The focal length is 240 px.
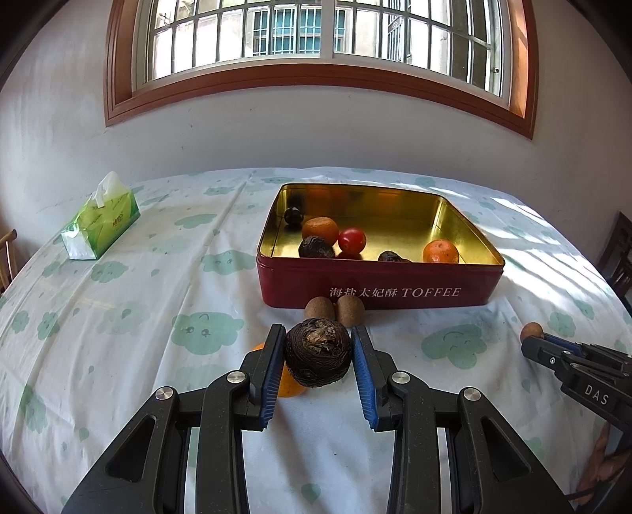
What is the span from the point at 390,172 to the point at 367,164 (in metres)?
0.144

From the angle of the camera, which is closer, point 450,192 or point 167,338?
point 167,338

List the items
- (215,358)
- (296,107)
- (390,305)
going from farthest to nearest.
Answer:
(296,107) → (390,305) → (215,358)

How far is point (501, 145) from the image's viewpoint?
581mm

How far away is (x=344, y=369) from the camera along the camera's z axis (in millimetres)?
106

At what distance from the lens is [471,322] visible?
0.630 ft

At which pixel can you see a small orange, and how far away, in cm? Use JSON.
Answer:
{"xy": [288, 386], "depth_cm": 13.4}

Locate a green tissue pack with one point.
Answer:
(101, 223)

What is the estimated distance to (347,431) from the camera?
0.406 feet

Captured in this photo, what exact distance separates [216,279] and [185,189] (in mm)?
339

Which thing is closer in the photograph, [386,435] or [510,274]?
[386,435]

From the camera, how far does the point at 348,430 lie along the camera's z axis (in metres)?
0.124

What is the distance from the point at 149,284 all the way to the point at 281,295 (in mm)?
155

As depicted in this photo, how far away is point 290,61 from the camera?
1.733 ft

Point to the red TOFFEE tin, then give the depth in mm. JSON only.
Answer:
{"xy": [379, 285], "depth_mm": 189}

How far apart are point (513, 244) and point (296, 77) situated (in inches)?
25.10

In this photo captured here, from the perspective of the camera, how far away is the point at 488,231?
0.348 m

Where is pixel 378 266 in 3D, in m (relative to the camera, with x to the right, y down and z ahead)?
(0.045, -0.001, 0.178)

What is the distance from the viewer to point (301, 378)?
10.7 cm

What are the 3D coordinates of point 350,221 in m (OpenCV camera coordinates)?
(0.046, -0.065, 0.332)

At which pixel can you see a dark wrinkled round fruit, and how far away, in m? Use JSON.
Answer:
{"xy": [318, 352], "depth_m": 0.103}
